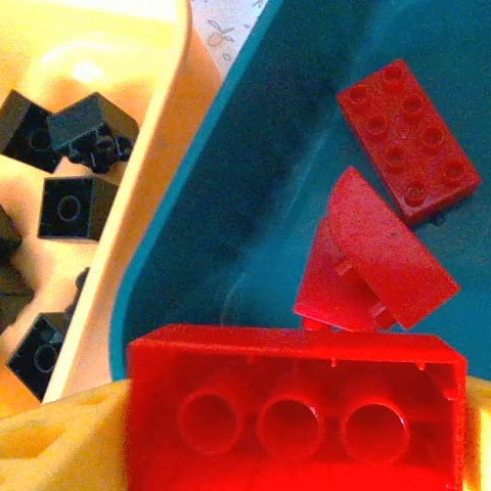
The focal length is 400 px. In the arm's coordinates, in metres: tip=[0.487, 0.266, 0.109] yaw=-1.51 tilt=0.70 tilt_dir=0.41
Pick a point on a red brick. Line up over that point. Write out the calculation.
Red brick: at (296, 393)
Spot straight below the gripper: (292, 397)
Offset right in the picture ~ 0.008 m
Offset up in the picture ~ 0.005 m
Picture right, in the arm's axes = (cos(yaw), sin(yaw)) = (cos(-1.51), sin(-1.51)) = (0.061, -0.998)
Picture up, in the arm's axes = (-sin(yaw), cos(yaw)) = (0.998, 0.061)
Move = offset right * picture right + offset up * picture up = 0.008 * (0.061, -0.998) + 0.005 * (0.998, 0.061) = (0.005, -0.008) m
New position = tip + move = (0.487, 0.266) + (0.005, -0.008) = (0.492, 0.258) m
Distance to move = sqrt(0.005**2 + (-0.008)**2) = 0.009 m
Lined up before moving (within 0.02 m)? 0.009 < 0.02, so yes
